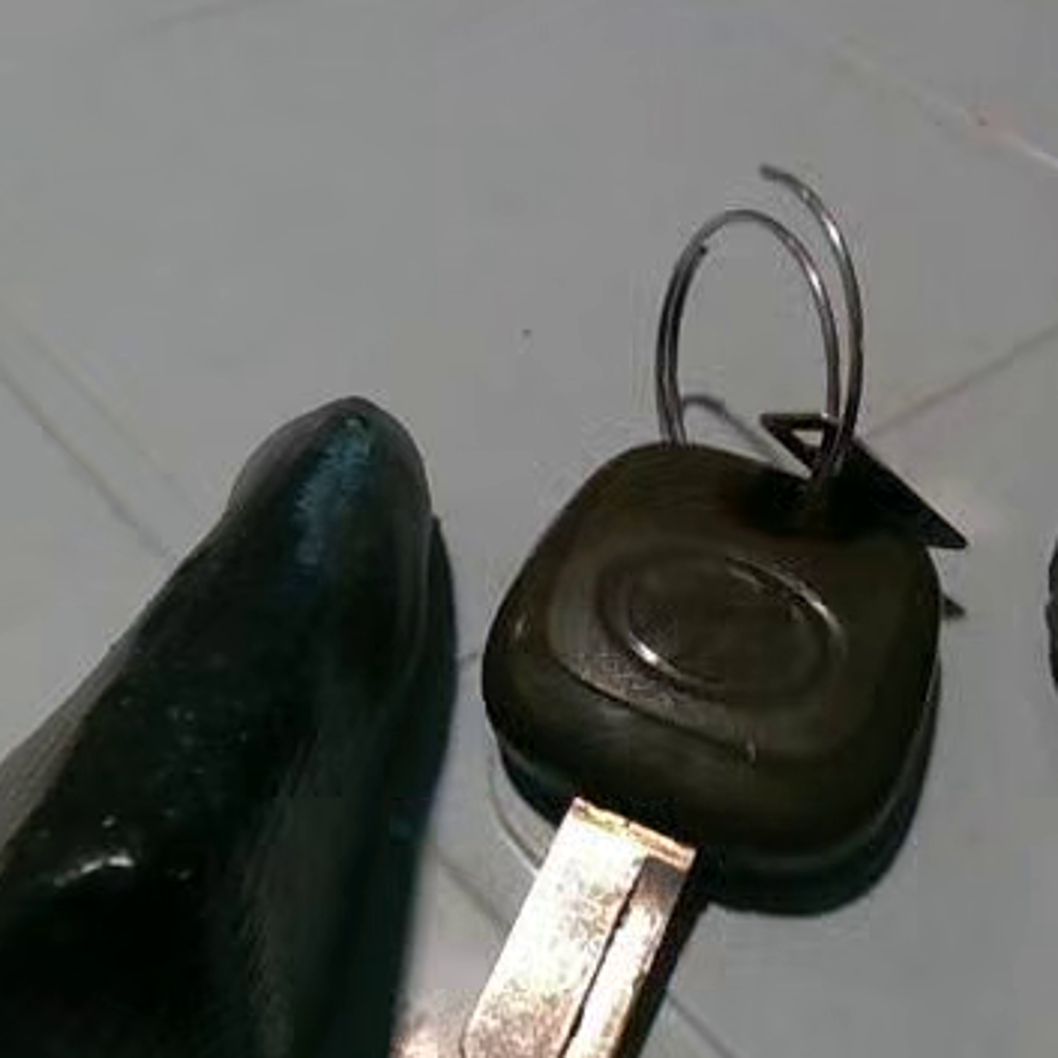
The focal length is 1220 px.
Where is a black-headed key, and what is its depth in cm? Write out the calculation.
Position in the image: (711, 639)
Edge pixels: (524, 781), (881, 841)
Span in the image = sqrt((881 - 524)^2 + (841 - 781)^2) = 362 px
Physical span: about 2.9 cm
Distance = focal length * physical span / span in the image = 1220 * 2.9 / 362 = 9.8 cm
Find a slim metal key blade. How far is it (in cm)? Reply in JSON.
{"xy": [546, 1029], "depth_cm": 8.5}
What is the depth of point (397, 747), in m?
0.104
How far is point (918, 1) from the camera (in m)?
0.221
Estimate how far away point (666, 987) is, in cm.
9.3
